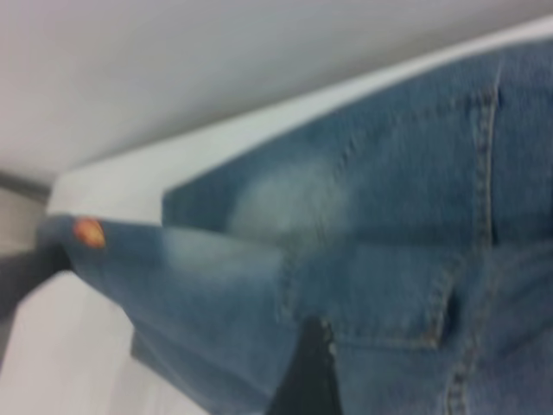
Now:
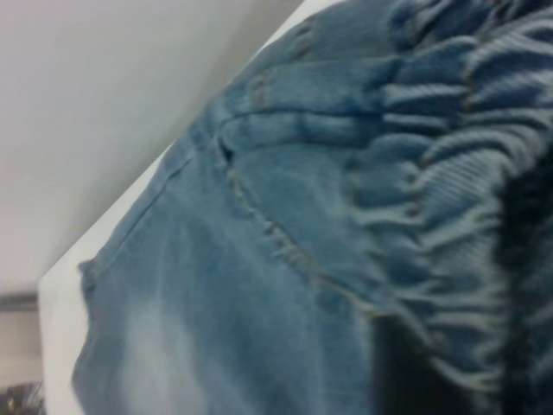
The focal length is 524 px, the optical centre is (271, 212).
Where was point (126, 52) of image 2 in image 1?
out of view
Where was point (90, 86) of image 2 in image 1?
[281, 13]
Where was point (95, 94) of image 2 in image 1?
[279, 21]
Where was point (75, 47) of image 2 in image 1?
out of view
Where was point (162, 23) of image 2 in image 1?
out of view
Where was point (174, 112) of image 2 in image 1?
[325, 62]
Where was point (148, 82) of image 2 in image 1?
[328, 28]
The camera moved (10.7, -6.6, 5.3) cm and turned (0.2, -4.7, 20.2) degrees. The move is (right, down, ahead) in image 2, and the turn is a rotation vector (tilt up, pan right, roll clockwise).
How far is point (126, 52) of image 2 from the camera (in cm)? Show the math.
In image 1: out of view, so can't triangulate
Depth ~ 32.0 cm
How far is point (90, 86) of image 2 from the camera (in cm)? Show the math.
In image 1: (281, 13)
Lens distortion: small
Corrected for the turn = (281, 13) rotated by (-0.2, 4.7, -20.2) degrees = (254, 16)
Shift in x = 254 - 90 = 164 px
Pixels from centre = 254 - 271 = -17 px
Depth = (focal length * move right - pixels from centre * move ahead) / shift = (524 * 10.7 - (-17) * 5.3) / 164 = (5606.8 - (-90.1)) / 164 = 5696.9 / 164 = 34.7 cm
